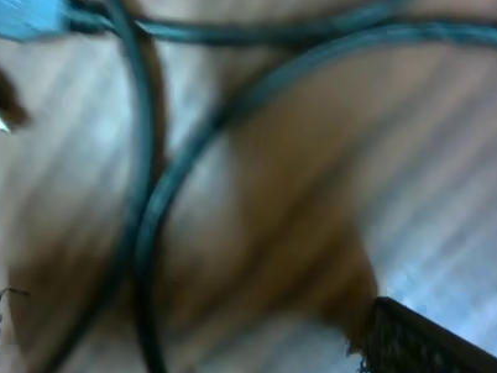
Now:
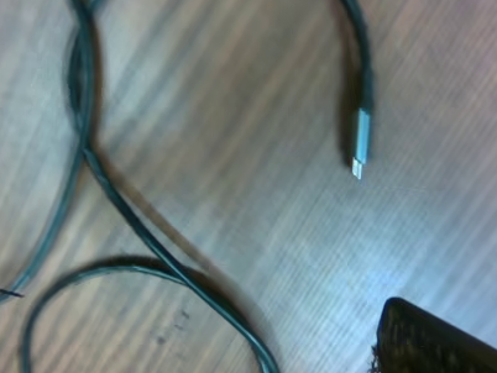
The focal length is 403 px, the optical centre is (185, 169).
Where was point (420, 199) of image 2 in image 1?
out of view
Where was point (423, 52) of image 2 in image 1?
out of view
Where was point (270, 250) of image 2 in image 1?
out of view
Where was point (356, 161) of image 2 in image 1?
out of view
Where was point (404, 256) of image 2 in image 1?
out of view
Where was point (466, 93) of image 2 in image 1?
out of view
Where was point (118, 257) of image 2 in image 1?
out of view
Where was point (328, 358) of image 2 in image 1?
out of view
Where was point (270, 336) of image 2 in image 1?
out of view
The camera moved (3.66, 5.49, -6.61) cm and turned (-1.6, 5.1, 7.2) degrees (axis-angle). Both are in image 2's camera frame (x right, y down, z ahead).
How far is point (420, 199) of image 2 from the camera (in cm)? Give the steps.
Same point in image 1: out of view, so can't triangulate
Estimated depth ≈ 17.5 cm
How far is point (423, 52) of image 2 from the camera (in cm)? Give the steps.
Same point in image 1: out of view, so can't triangulate
Estimated depth ≈ 16.2 cm
